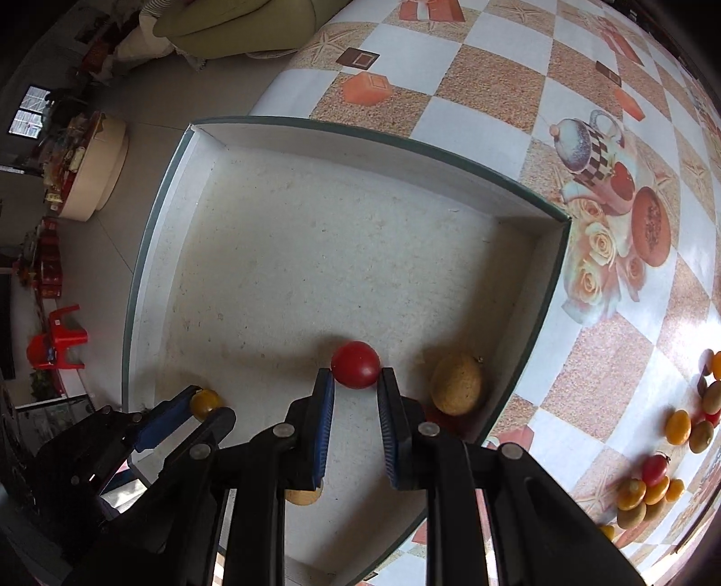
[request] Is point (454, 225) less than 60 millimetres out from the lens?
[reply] no
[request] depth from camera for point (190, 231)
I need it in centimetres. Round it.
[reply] 16 centimetres
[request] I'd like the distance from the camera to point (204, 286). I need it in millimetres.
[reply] 159 millimetres
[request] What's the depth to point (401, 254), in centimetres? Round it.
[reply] 13 centimetres
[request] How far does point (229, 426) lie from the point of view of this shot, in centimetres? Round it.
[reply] 14 centimetres
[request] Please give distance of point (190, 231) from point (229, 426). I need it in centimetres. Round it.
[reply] 13 centimetres
